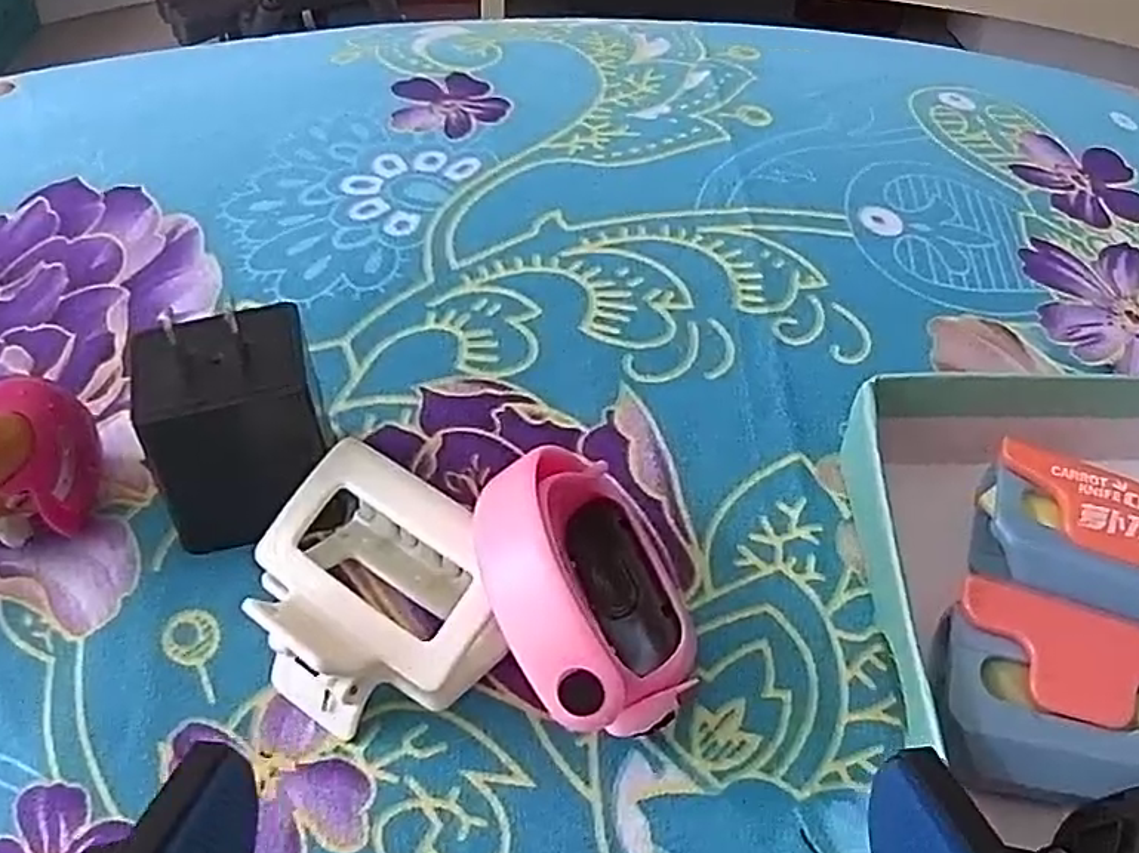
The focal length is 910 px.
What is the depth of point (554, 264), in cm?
26.2
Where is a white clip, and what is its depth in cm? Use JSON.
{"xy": [336, 646], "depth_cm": 16.8}
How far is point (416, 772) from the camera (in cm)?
17.6
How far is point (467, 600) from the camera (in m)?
0.171
